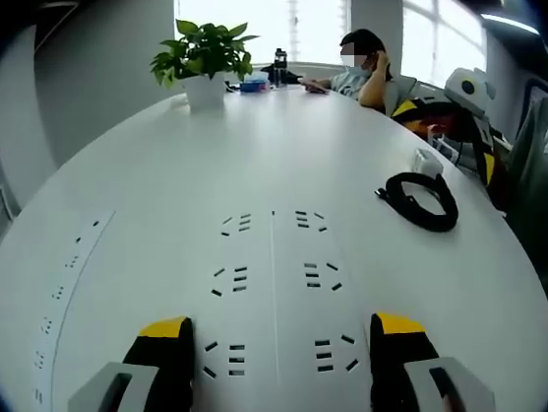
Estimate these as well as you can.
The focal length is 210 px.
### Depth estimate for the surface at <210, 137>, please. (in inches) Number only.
14.7

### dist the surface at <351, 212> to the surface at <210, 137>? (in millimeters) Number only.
300

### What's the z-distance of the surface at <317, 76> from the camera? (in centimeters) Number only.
176.2

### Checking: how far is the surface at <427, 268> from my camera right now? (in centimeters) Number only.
13.8

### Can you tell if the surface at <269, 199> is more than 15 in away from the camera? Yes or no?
No.

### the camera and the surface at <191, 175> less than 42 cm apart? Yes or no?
Yes.

